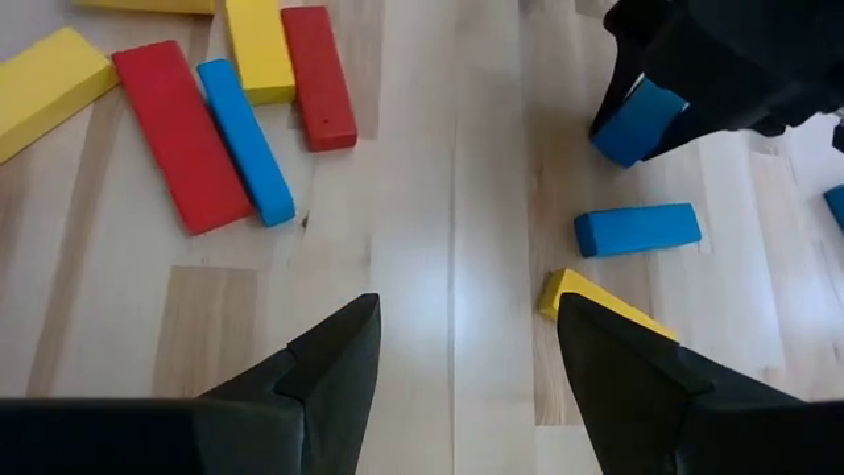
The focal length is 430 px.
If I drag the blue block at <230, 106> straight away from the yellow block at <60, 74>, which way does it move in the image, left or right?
Right
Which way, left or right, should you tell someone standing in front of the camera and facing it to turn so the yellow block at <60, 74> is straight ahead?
Right
